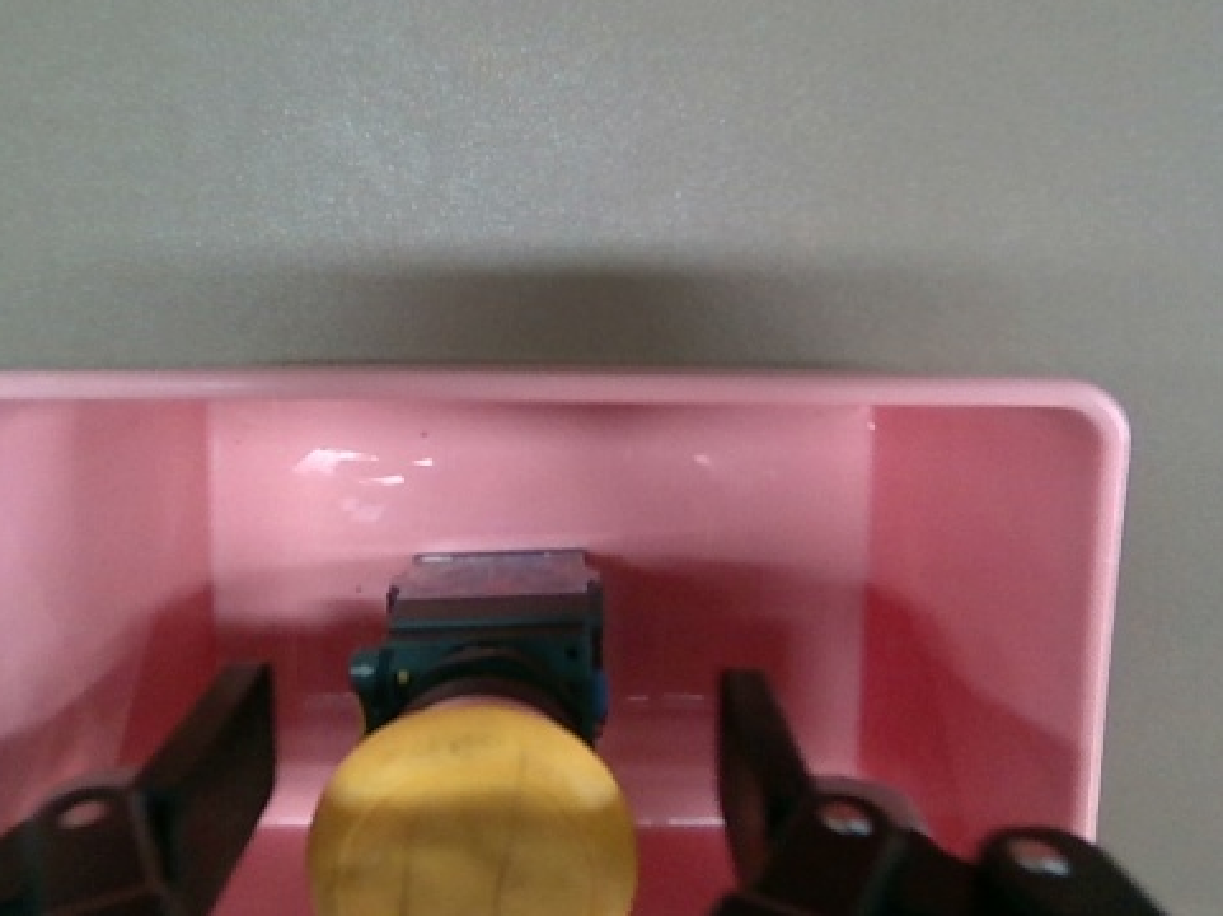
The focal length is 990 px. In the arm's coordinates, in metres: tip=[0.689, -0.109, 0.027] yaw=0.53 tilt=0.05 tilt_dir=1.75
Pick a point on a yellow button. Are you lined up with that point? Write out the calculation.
Yellow button: pixel (474, 833)
Going straight down, the gripper lands at: (503, 710)
Error right in the image ≈ 0.000 m
Error up in the image ≈ 0.009 m (measured parallel to the ground, though from here the point appears below the landing spot)
Image right, in the arm's axes = (cos(yaw), sin(yaw)) = (cos(0.53), sin(0.53)) = (0.863, 0.506)
Image up, in the arm's axes = (-sin(yaw), cos(yaw)) = (-0.506, 0.863)
Move = error right · image right + error up · image up = 0.000 · (0.863, 0.506) + 0.009 · (-0.506, 0.863) = (-0.005, 0.008) m
Target = tip + move = (0.689, -0.109) + (-0.005, 0.008) = (0.684, -0.101) m
Length of the move = √((-0.005)² + 0.008²) = 0.009 m
Lined up (within 0.02 m)? 0.009 < 0.02, so yes
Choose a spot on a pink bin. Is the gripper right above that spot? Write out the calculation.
Pink bin: pixel (898, 545)
Going straight down, the gripper lands at: (503, 710)
Error right in the image ≈ 0.073 m
Error up in the image ≈ 0.022 m
Image right, in the arm's axes = (cos(yaw), sin(yaw)) = (cos(0.53), sin(0.53)) = (0.863, 0.506)
Image up, in the arm's axes = (-sin(yaw), cos(yaw)) = (-0.506, 0.863)
Move = error right · image right + error up · image up = 0.073 · (0.863, 0.506) + 0.022 · (-0.506, 0.863) = (0.052, 0.056) m
Target = tip + move = (0.689, -0.109) + (0.052, 0.056) = (0.741, -0.053) m
Length of the move = √(0.052² + 0.056²) = 0.076 m
Lined up (within 0.02 m)? 0.076 ≥ 0.02, so no
